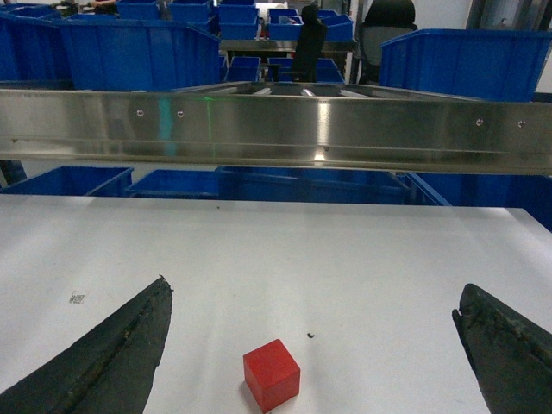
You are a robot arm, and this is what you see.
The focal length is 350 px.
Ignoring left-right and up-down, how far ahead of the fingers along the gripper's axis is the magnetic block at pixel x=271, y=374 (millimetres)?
94
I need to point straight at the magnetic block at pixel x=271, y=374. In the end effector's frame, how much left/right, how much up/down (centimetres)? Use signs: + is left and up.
2.1, -17.3
